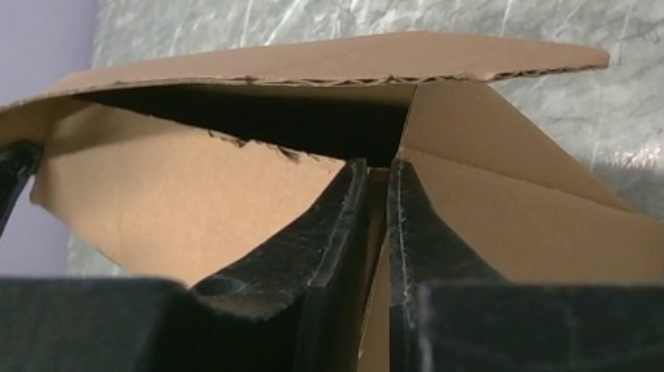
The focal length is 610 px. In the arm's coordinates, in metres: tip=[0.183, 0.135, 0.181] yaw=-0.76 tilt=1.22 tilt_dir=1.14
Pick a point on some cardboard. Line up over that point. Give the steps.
Cardboard: at (180, 160)
Spot straight below the gripper: (466, 187)
Error right in the image: about -0.104 m
Error up in the image: about 0.013 m
Image right, in the arm's axes = (cos(yaw), sin(yaw)) = (cos(-0.76), sin(-0.76)) = (0.725, -0.689)
Image up, in the arm's axes = (-sin(yaw), cos(yaw)) = (0.689, 0.725)
Move = error right * image right + error up * image up = -0.104 * (0.725, -0.689) + 0.013 * (0.689, 0.725) = (-0.066, 0.081) m
Goal = tip + move = (0.183, 0.135) + (-0.066, 0.081) = (0.117, 0.216) m
Distance to move = sqrt((-0.066)^2 + 0.081^2) = 0.104 m
Lined up before the move (within 0.02 m)? 0.104 >= 0.02, so no
